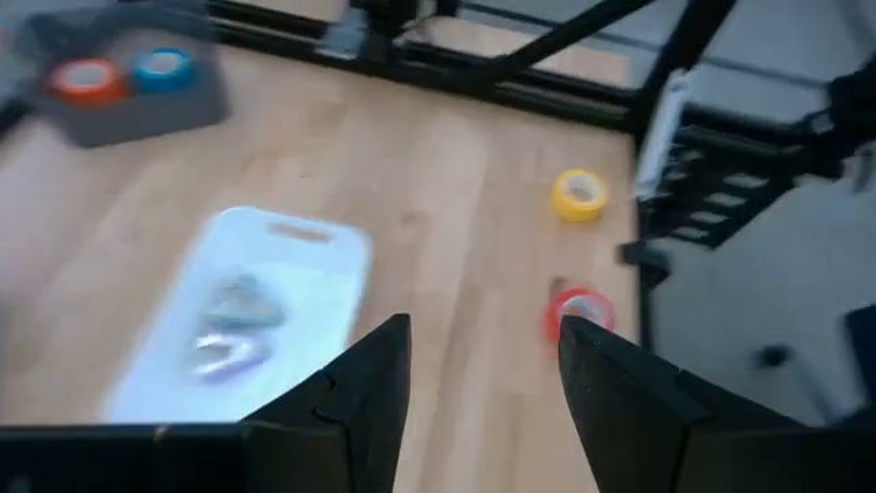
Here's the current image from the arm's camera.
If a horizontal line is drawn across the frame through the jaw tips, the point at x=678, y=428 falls below it.
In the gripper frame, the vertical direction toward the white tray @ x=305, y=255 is down.
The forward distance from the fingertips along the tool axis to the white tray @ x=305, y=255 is 30.1 cm.
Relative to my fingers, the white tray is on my left.
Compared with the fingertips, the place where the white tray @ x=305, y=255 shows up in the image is higher.
